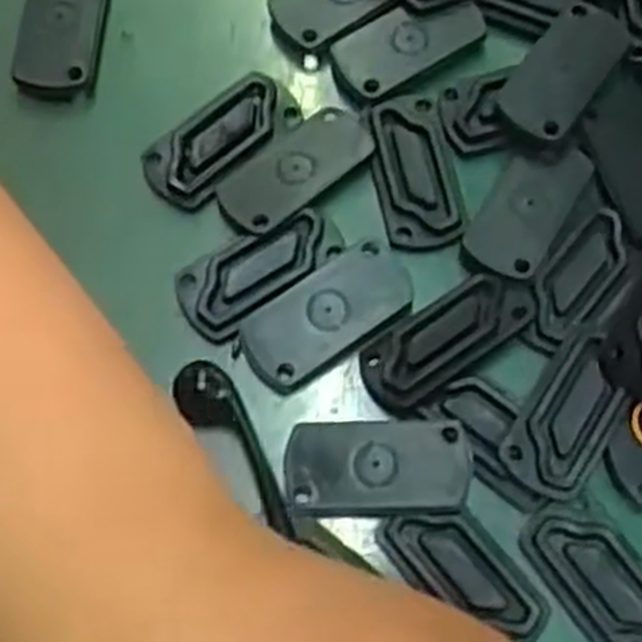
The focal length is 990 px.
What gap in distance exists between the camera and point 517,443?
0.260 meters

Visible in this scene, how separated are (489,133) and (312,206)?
0.188 ft

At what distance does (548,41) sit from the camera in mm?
292

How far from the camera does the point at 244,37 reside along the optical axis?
0.311m

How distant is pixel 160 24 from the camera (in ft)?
1.023

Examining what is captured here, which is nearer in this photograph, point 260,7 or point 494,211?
point 494,211

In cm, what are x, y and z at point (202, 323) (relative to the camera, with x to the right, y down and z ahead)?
(-3.3, 0.1, 27.8)

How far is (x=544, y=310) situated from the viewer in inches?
10.76

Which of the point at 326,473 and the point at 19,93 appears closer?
the point at 326,473

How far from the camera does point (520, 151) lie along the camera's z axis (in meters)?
0.290

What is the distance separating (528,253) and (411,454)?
0.065m

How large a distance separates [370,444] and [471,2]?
0.459 ft

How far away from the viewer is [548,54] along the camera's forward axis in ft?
0.952

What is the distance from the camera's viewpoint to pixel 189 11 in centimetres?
31.3

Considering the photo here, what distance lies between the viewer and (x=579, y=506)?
0.262 meters

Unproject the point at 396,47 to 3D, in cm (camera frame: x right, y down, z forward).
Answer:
(2.3, -8.3, 29.8)

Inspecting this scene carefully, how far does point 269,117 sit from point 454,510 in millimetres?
126

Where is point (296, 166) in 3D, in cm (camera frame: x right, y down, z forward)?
(-0.7, -4.5, 28.9)

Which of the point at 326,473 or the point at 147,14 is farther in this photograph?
the point at 147,14

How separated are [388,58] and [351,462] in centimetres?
12.2

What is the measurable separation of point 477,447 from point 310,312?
0.191 ft
